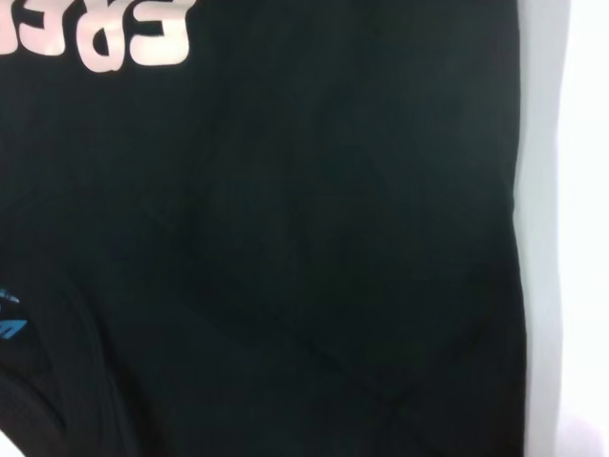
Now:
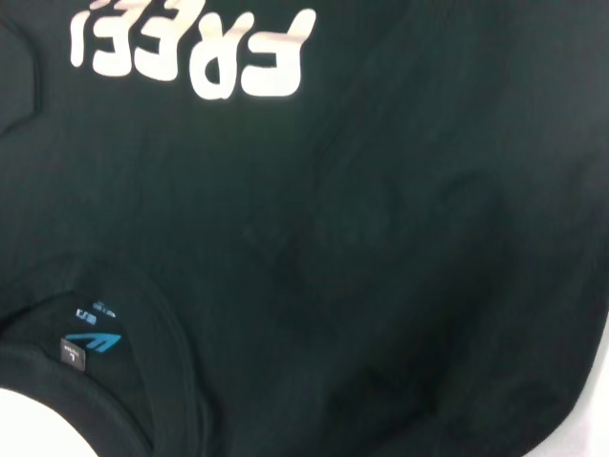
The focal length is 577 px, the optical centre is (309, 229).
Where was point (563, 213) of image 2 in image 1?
[438, 162]
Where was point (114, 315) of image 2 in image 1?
[18, 301]
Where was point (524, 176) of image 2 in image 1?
[402, 129]
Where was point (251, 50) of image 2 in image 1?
[137, 19]
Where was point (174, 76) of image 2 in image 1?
[62, 51]
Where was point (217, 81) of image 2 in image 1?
[106, 53]
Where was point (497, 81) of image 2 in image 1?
[373, 39]
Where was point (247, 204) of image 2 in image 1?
[144, 176]
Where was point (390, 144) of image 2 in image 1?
[279, 107]
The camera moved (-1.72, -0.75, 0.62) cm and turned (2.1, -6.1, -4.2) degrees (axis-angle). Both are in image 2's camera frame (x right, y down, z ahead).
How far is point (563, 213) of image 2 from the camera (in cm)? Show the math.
Match in image 1: (438, 162)
Lens distortion: small
With the camera's turn undone = (438, 162) rotated by (-2.1, 6.1, 4.2) degrees = (508, 194)
Shift in x = 508 - 563 = -55 px
Pixels from centre = 508 - 309 = 199 px
Depth = (focal length * move right - pixels from centre * move ahead) / shift = (577 * (-1.72) - 199 * 0.62) / (-55) = (-992.44 - 123.38) / (-55) = -1115.82 / (-55) = 20.3 cm
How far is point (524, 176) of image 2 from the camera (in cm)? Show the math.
Match in image 1: (402, 129)
Lens distortion: small
With the camera's turn undone = (402, 129) rotated by (-2.1, 6.1, 4.2) degrees = (472, 158)
Shift in x = 472 - 524 = -52 px
Pixels from centre = 472 - 309 = 163 px
Depth = (focal length * move right - pixels from centre * move ahead) / shift = (577 * (-1.72) - 163 * 0.62) / (-52) = (-992.44 - 101.06) / (-52) = -1093.5 / (-52) = 21.0 cm
